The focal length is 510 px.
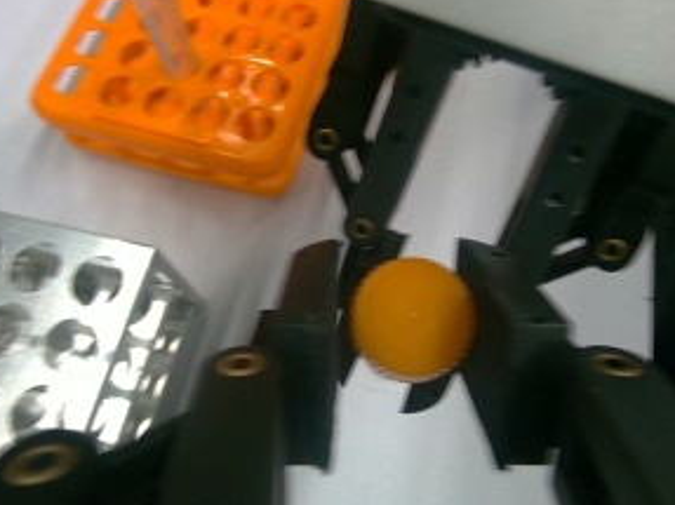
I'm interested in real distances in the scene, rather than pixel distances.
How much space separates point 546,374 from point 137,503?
57 millimetres

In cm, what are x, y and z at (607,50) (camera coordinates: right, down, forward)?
(4.7, -3.5, 8.6)

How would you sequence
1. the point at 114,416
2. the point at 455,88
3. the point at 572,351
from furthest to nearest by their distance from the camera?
1. the point at 455,88
2. the point at 114,416
3. the point at 572,351

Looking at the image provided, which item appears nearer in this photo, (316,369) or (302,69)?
(316,369)

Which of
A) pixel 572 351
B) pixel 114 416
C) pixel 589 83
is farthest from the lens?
pixel 114 416

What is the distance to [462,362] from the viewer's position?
0.309 feet

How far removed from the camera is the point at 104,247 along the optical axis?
18.5 centimetres

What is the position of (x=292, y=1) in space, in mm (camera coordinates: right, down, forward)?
(-23, -129, 260)

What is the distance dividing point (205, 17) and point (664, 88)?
22.7 centimetres

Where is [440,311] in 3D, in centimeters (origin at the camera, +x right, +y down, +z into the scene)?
(1.8, 1.0, 8.7)

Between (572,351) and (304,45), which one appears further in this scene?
(304,45)

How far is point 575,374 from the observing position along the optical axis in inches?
2.69

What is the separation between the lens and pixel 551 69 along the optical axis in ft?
0.313

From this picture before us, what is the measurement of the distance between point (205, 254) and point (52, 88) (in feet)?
0.343

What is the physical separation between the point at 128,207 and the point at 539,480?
243mm

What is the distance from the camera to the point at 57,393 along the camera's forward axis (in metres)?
0.168

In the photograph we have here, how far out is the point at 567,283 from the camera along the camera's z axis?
0.261 meters

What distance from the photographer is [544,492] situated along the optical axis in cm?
22.7

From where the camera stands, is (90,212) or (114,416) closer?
(114,416)

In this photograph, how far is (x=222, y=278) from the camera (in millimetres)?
259

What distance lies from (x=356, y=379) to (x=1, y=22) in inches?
11.89

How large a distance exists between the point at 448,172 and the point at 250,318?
0.133 meters

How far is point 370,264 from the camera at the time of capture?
131mm
